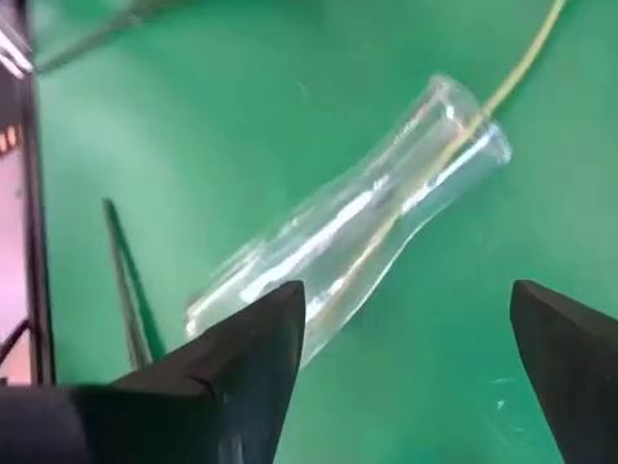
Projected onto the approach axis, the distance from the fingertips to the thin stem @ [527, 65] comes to 0.091 metres.
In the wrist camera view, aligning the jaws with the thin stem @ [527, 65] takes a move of 0.055 metres to the right and 0.059 metres up.
